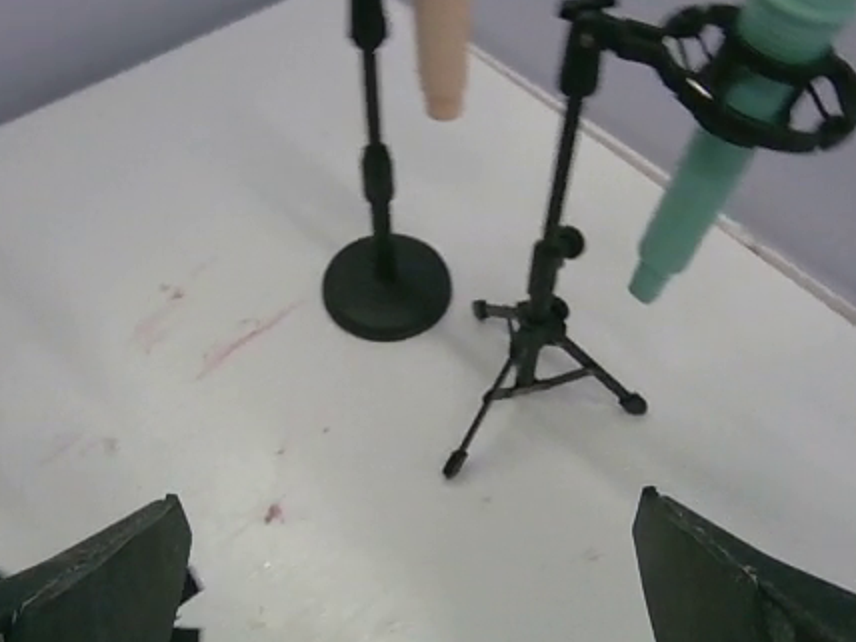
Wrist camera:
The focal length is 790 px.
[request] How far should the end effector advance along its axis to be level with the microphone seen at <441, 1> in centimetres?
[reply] 38.3cm.
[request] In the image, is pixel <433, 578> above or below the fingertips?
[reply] Below.
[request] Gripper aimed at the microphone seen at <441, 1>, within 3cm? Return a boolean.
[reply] False
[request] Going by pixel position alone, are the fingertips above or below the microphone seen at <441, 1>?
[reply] Below.
